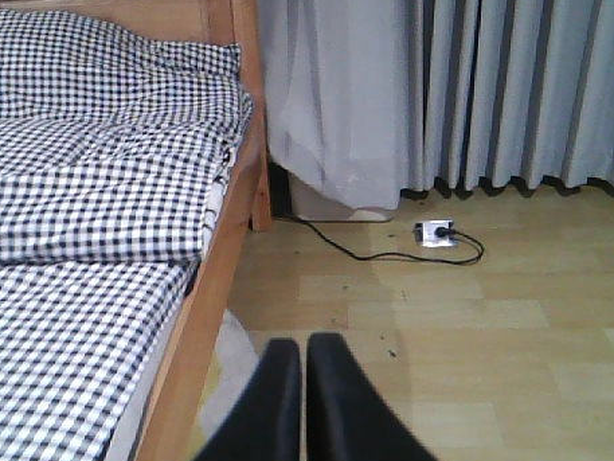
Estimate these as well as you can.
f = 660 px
Q1. Let me know whether the spot at pixel (581, 88) is farther from the camera than 5 feet.
1) No
2) Yes
A1. 2)

Q2. Where along the depth axis is the spot at pixel (575, 402), counting from the camera?
1) 12 feet
2) 5 feet
3) 7 feet
A2. 2)

Q3. What is the distance between the camera and the spot at pixel (602, 79)?
1) 14 feet
2) 7 feet
A3. 2)

Q4. How much distance lies between the spot at pixel (575, 402) and the spot at pixel (67, 172), point to point?
1) 7 feet
2) 4 feet
A4. 2)

Q5. How far is the spot at pixel (67, 172) from where the picture was taken?
1) 4 feet
2) 8 feet
A5. 1)

